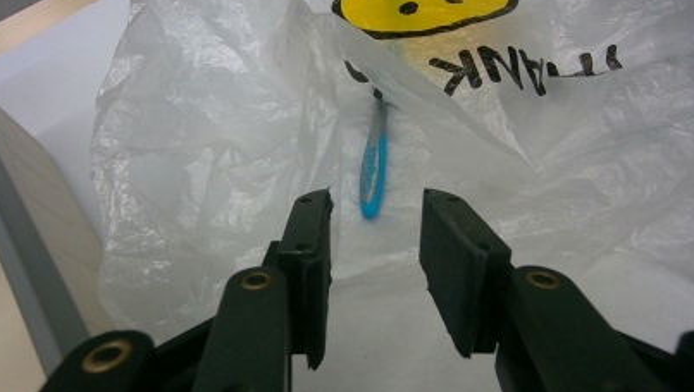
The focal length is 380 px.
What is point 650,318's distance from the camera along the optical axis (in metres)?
0.155

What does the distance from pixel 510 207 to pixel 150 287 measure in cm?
17.8

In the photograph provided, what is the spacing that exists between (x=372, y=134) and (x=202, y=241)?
107 mm

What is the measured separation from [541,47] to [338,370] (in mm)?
226

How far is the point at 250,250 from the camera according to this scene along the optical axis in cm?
18.6

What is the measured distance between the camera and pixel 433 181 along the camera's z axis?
0.197 m

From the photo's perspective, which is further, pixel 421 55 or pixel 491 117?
pixel 421 55

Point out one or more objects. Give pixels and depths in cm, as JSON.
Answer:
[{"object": "toothbrush", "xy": [374, 172], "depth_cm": 19.9}]

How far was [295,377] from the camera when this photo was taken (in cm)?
15.6

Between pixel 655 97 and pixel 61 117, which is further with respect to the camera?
pixel 61 117

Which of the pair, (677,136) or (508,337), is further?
(677,136)

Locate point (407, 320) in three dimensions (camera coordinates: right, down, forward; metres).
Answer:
(0.026, 0.054, 0.163)

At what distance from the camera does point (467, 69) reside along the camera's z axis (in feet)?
0.741

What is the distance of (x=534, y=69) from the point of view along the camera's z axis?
0.226 metres

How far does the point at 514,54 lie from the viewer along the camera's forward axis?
231 mm

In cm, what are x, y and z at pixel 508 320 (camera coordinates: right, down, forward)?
(3.0, 2.3, 6.9)

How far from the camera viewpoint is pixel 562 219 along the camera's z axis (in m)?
0.180

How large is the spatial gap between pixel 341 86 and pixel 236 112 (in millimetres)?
66
